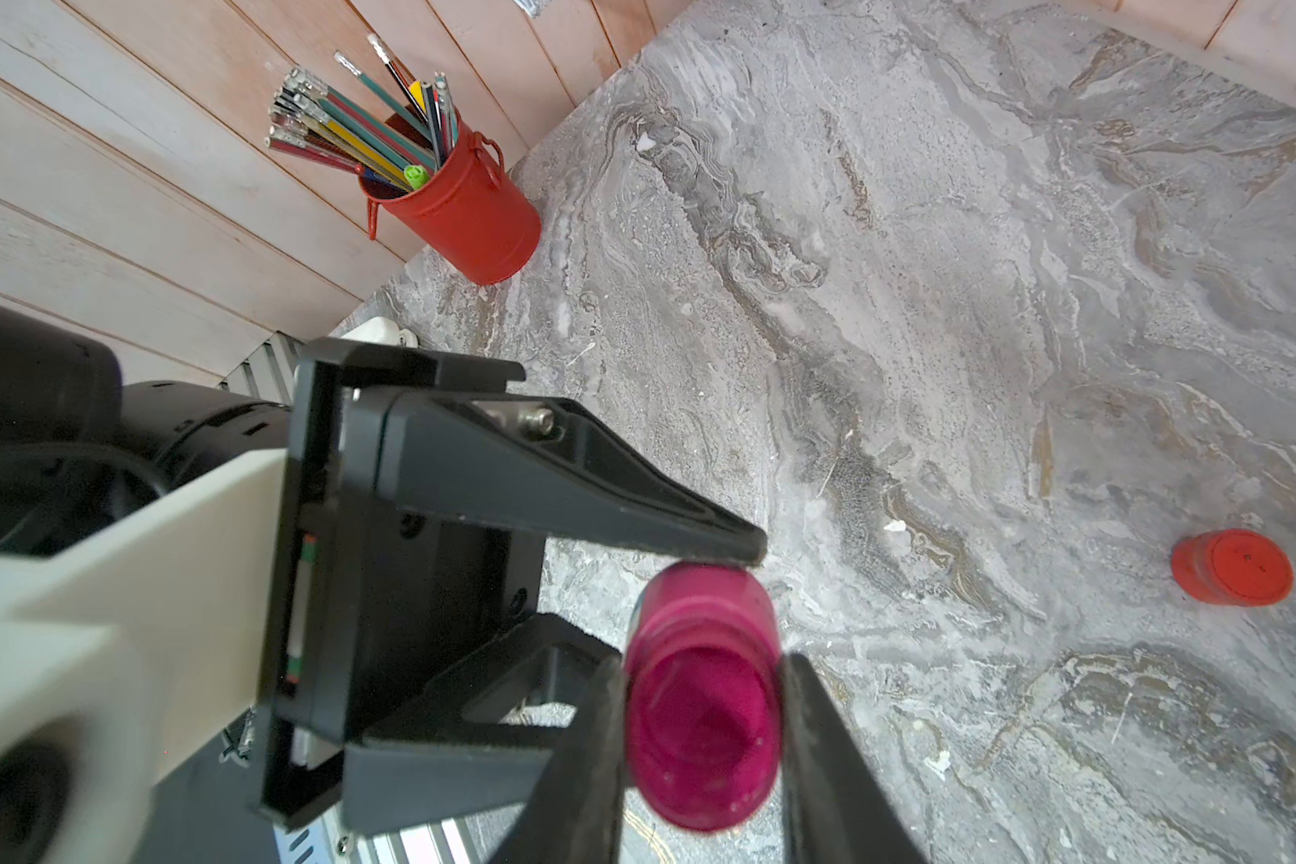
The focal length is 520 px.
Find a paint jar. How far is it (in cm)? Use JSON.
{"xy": [701, 706], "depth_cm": 8.5}
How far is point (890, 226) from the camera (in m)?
0.402
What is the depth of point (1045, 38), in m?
0.418
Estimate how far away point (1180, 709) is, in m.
0.266
